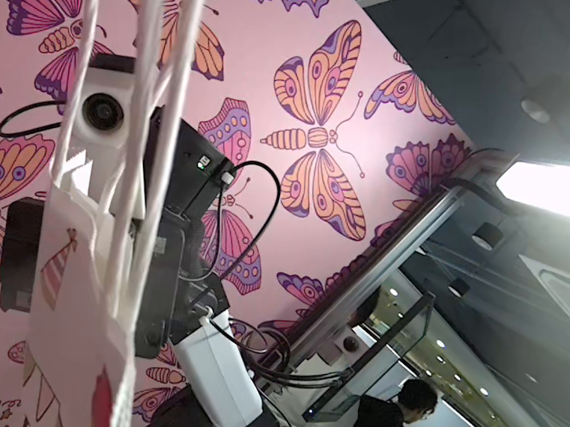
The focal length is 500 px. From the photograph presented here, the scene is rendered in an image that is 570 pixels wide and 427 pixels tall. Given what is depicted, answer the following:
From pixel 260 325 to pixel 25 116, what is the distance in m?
0.487

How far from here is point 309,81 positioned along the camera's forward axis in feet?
2.640

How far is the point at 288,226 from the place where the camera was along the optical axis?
84.3cm

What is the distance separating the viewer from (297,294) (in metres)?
0.874

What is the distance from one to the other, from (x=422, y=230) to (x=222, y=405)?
49.0 centimetres

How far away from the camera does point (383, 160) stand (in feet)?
2.867

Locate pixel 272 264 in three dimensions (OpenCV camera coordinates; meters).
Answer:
(-0.030, 0.076, 0.847)

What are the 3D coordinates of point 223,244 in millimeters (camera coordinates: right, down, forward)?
(-102, 47, 810)

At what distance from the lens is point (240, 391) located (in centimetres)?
49.5

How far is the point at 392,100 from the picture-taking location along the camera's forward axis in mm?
858

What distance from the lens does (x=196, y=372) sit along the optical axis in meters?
0.427

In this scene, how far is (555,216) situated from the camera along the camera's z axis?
0.751 meters

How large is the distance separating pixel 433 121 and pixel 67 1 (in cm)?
58.1

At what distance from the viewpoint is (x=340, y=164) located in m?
0.851

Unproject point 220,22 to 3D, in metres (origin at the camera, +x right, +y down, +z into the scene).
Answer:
(-0.097, -0.261, 0.737)
